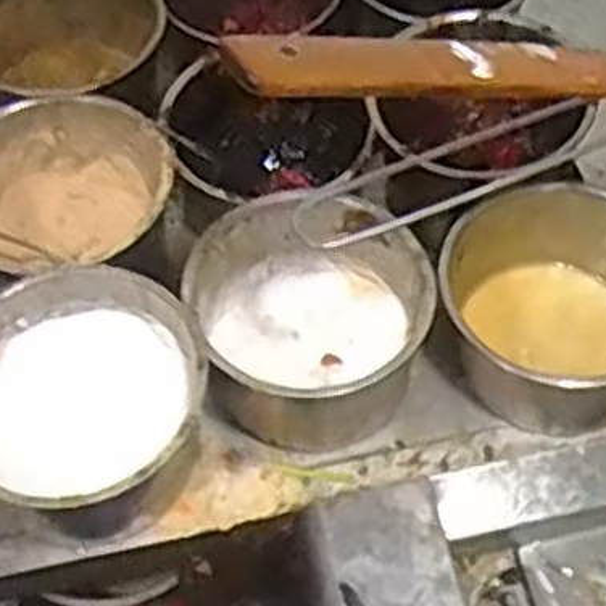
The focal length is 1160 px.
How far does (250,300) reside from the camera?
2.664 feet

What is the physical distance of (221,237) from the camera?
0.77 metres

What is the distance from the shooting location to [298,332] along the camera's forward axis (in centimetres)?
80.9

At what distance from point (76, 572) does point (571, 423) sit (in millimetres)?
329

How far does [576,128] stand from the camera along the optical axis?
2.569ft

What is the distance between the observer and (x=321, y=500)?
748 mm

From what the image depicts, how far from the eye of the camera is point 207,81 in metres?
0.87

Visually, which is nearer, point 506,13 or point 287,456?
point 287,456

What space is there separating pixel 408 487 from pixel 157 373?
0.573ft

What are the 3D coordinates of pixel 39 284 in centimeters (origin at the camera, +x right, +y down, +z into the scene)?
(-16.6, -1.2, 73.7)

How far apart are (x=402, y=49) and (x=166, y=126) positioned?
29.9cm

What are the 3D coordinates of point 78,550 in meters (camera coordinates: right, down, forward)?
(-0.138, 0.151, 0.737)

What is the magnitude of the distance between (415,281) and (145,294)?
0.17 meters

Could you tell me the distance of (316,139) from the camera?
3.014ft

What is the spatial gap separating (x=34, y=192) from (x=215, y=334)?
19.8cm

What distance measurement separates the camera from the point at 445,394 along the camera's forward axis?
0.79m

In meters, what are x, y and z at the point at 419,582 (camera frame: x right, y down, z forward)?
(0.069, 0.163, 0.702)

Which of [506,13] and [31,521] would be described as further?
[506,13]

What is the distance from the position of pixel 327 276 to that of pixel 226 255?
8.4 centimetres

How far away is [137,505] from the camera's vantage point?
2.449 ft
